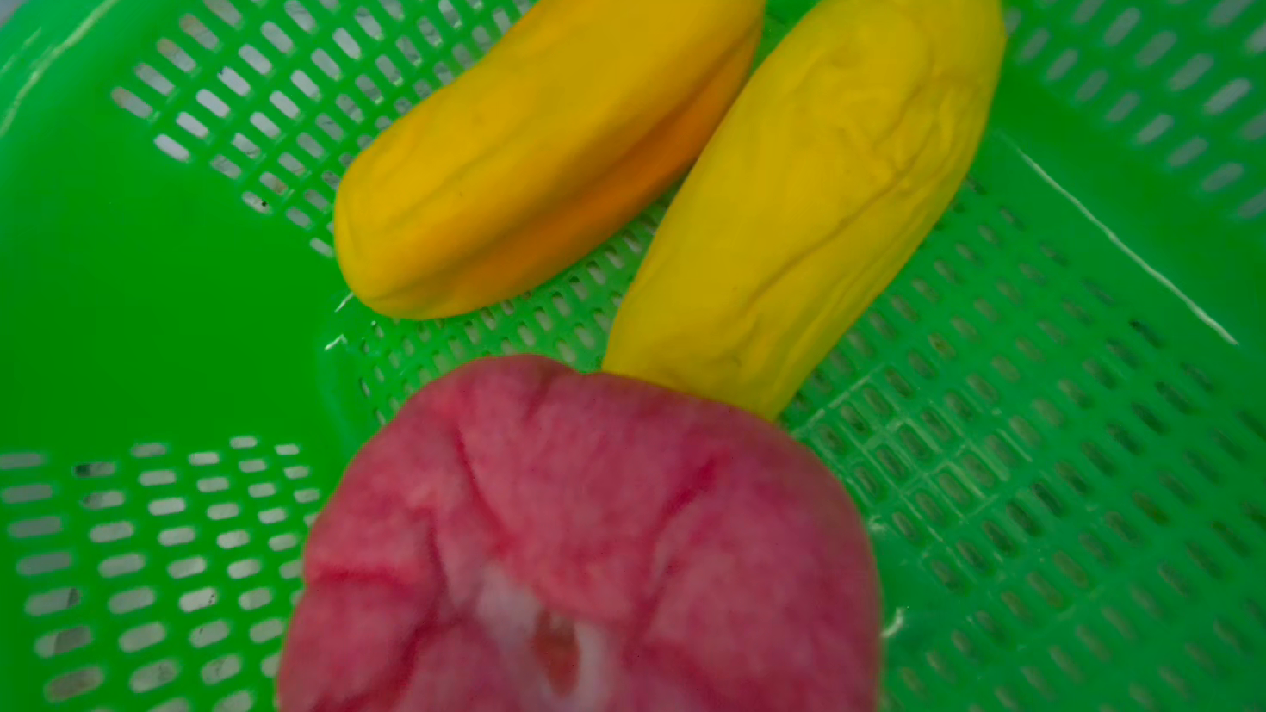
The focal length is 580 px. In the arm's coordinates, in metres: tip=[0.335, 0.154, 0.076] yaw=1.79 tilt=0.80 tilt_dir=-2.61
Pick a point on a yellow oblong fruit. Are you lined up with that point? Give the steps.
Yellow oblong fruit: at (536, 153)
Where the gripper would land if lowered straight down: (547, 638)
Offset right in the image ≈ -0.005 m
Offset up in the image ≈ 0.089 m
Image right, in the arm's axes = (cos(yaw), sin(yaw)) = (cos(1.79), sin(1.79)) = (-0.217, 0.976)
Image up, in the arm's axes = (-sin(yaw), cos(yaw)) = (-0.976, -0.217)
Move = offset right × image right + offset up × image up = -0.005 × (-0.217, 0.976) + 0.089 × (-0.976, -0.217) = (-0.086, -0.024) m
New position = tip + move = (0.335, 0.154) + (-0.086, -0.024) = (0.249, 0.130) m
Distance to move = √((-0.086)² + (-0.024)²) = 0.089 m
Lined up (within 0.02 m)? 0.089 ≥ 0.02, so no
